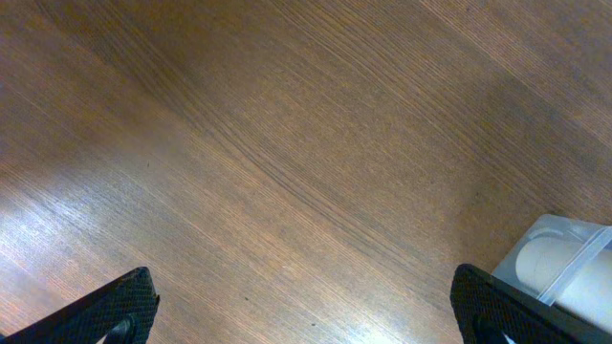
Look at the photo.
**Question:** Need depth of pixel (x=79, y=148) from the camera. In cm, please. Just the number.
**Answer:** 38.3

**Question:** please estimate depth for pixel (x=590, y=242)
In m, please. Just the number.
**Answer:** 0.275

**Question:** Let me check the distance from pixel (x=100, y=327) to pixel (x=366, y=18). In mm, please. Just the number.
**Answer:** 376

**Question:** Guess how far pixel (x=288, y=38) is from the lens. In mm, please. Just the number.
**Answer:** 362

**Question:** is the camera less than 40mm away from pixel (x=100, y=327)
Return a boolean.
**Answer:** false

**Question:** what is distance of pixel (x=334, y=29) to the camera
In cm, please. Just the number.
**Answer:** 35.9

